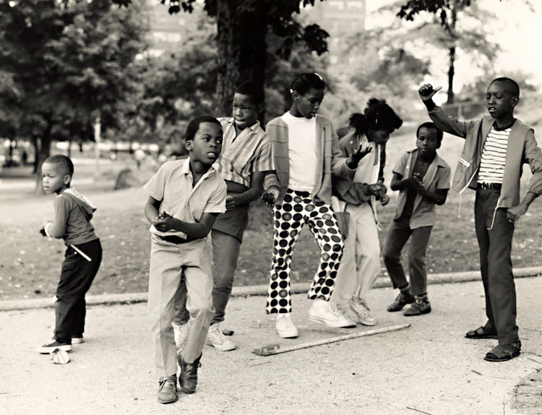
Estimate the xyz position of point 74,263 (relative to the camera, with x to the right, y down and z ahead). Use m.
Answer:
(-1.56, 0.44, 5.90)

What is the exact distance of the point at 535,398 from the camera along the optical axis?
4.52m

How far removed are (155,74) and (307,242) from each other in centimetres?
1762

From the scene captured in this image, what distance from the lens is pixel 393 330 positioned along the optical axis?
20.7ft

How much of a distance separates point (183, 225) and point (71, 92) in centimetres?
2200

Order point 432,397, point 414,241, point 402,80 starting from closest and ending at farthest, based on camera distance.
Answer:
point 432,397
point 414,241
point 402,80

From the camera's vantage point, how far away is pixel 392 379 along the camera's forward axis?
16.2 ft

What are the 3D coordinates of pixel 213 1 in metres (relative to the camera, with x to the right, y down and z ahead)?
(-0.84, -3.02, 10.91)

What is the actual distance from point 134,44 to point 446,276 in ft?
65.6

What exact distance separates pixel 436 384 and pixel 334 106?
26184 millimetres

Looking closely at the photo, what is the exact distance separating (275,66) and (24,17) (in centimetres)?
824

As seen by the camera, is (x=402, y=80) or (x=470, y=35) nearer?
(x=470, y=35)

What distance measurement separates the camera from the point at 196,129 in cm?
473

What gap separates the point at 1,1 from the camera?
22.7 metres

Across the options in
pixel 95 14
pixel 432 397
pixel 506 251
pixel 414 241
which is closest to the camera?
pixel 432 397

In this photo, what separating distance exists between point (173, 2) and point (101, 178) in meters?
22.4

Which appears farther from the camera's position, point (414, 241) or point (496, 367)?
point (414, 241)

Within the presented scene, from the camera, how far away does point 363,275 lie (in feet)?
21.7

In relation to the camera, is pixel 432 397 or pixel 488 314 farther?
pixel 488 314

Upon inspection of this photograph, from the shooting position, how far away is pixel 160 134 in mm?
51188

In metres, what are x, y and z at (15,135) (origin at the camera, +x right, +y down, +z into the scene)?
(-11.75, -3.31, 34.25)

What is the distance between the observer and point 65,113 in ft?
83.2

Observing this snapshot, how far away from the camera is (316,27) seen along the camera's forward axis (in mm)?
11602
